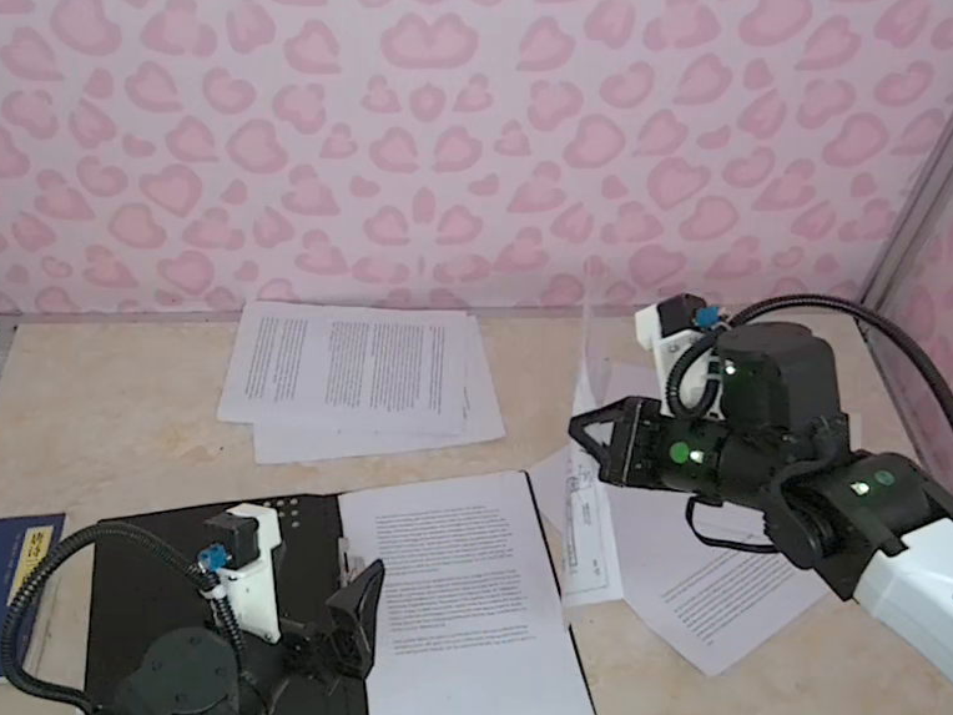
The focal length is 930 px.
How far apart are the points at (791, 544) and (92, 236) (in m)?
0.904
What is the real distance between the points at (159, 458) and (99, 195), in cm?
32.6
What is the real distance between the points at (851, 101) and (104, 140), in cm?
84.1
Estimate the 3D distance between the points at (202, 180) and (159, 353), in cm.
23.5
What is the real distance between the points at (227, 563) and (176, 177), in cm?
62.9
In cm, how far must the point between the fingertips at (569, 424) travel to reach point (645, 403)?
11.2
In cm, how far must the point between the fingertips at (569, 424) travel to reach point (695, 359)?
14.3
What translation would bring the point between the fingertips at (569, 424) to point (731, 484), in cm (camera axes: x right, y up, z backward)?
8.0, -3.6, 14.5
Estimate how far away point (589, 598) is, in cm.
74.0
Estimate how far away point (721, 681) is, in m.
0.913
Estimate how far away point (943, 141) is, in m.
1.062
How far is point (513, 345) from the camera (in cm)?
120.3
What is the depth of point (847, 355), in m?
1.197
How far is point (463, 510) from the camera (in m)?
1.033
